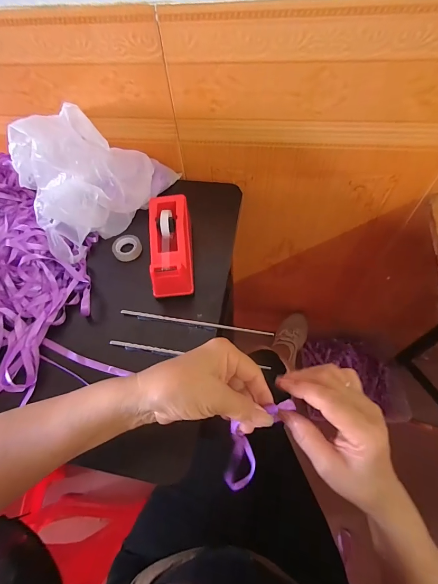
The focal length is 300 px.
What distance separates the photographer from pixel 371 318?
0.99 m

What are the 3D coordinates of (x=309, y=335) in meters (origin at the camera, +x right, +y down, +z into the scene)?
(0.325, 0.156, 1.097)

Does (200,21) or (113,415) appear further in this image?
(200,21)

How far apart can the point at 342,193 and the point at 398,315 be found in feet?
1.75

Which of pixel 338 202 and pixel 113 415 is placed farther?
pixel 338 202

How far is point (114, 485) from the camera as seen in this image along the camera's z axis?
3.480 feet

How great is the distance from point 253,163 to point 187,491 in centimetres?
57.5

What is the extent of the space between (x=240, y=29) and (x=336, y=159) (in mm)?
252

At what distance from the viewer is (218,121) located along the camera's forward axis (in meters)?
0.51

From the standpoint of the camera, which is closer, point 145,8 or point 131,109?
point 145,8

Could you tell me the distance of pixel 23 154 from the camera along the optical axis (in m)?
0.39

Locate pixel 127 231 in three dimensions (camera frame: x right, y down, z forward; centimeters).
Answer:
(-16.0, -10.6, 52.9)

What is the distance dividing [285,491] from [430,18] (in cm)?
64.9

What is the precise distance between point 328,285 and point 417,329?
0.31m

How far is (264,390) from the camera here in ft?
0.93

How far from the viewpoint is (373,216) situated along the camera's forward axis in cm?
63.6

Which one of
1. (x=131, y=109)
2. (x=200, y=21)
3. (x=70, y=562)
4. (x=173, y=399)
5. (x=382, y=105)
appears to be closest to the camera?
(x=173, y=399)

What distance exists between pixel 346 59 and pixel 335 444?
47.2 cm

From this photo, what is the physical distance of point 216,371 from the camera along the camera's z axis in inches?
10.47

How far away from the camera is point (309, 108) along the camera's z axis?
1.558ft

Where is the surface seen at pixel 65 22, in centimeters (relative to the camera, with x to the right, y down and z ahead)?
(-21.3, -37.3, 41.9)

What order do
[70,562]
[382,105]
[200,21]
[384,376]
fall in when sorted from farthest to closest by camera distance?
1. [384,376]
2. [70,562]
3. [382,105]
4. [200,21]

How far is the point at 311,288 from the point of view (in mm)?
932
